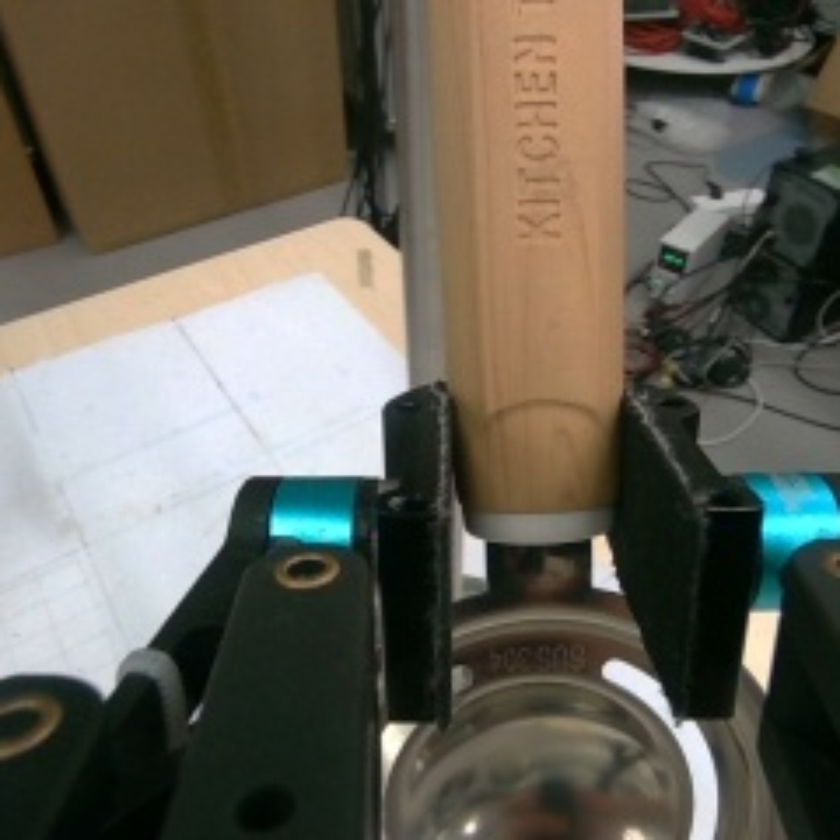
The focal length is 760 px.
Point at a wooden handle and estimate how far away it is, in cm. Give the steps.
Pixel: (523, 57)
Edges: (443, 272), (622, 269)
Span in pixels = √((622 − 443)² + (272 − 269)²) = 179 px
True span ≈ 2.3 cm
Depth = focal length × true span / span in pixels = 760 × 2.3 / 179 = 9.8 cm
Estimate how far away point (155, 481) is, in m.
0.502
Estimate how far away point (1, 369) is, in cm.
60.4
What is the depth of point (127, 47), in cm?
162.1
